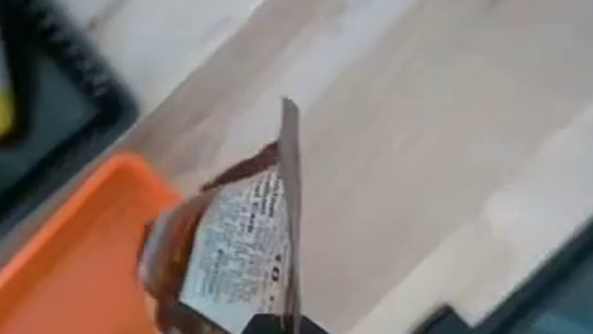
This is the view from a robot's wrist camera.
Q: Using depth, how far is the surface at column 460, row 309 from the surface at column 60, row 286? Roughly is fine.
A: About 0.19 metres.
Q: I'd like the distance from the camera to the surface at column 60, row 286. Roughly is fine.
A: About 0.25 metres.
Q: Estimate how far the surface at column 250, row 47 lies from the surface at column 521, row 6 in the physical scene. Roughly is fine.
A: About 0.13 metres.
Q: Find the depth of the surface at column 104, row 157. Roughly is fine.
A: About 0.26 metres.
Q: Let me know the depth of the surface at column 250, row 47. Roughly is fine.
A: About 0.27 metres.
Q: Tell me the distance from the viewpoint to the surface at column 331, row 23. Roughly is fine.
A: About 0.28 metres.
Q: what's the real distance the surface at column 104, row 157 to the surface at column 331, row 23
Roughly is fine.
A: About 0.12 metres.
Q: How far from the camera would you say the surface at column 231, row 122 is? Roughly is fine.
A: About 0.27 metres.
